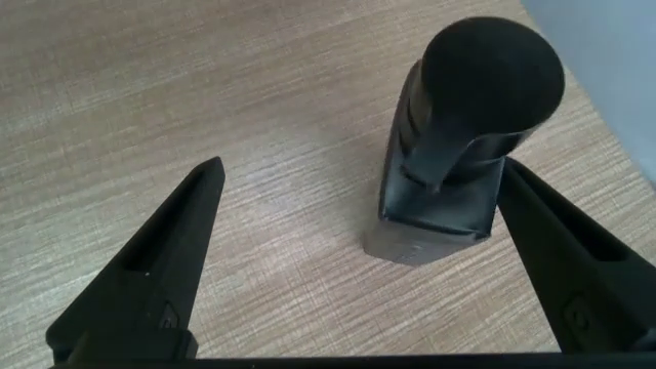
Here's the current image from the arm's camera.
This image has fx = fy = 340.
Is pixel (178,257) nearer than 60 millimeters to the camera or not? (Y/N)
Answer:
N
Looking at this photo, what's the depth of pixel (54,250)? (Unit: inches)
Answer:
7
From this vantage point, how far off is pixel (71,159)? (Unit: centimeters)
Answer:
19
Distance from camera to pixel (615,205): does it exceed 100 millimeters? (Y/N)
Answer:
Y
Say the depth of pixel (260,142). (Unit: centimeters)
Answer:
20
